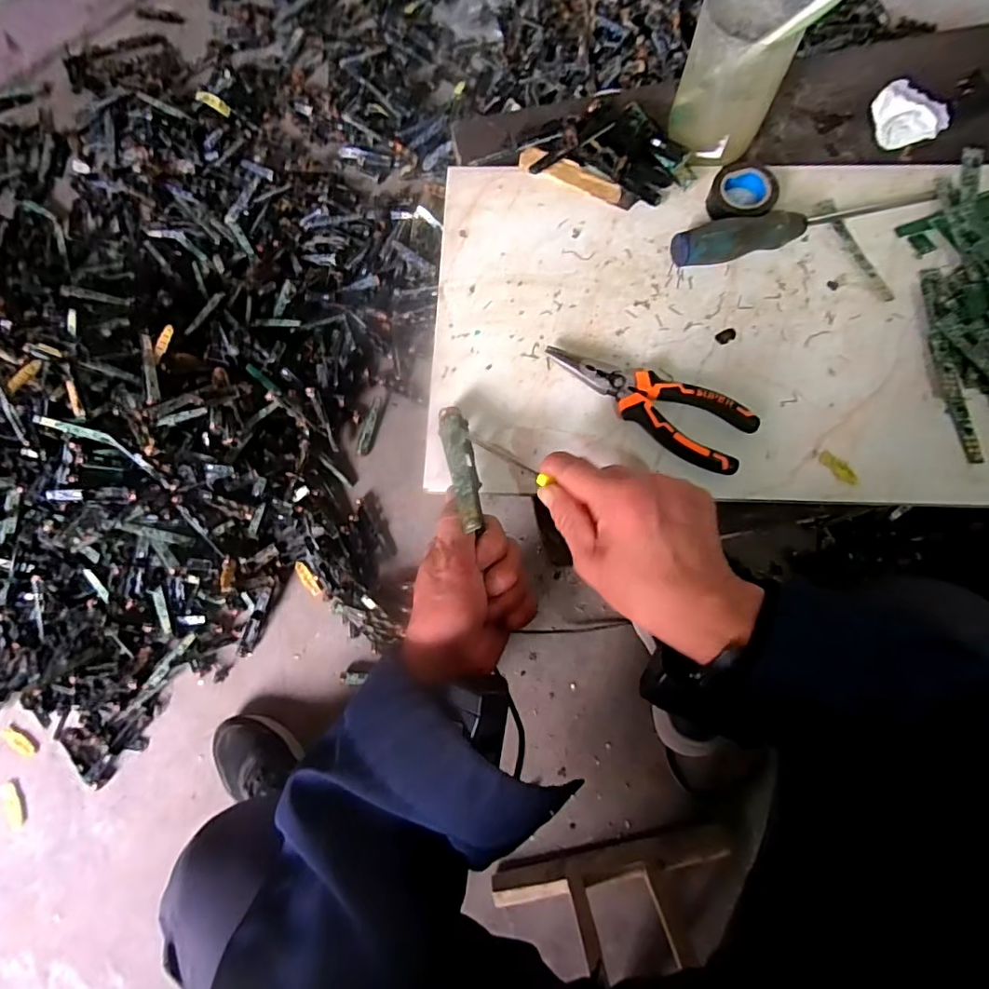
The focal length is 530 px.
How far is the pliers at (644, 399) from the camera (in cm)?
39.4
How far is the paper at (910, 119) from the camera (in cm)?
46.8
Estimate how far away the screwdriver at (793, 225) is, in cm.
42.4
